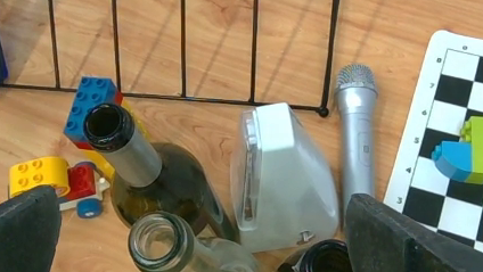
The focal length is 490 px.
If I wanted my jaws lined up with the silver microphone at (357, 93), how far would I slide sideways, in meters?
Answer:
The left/right displacement of the silver microphone at (357, 93) relative to the tool tip is 0.155 meters right.
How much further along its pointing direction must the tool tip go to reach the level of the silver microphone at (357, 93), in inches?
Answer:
Along where the gripper points, the separation between its tips and the silver microphone at (357, 93) is 11.8 inches.
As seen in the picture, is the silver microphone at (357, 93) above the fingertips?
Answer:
Yes.
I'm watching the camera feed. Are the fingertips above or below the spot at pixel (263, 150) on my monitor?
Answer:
The fingertips appear below the spot at pixel (263, 150) in the photo.
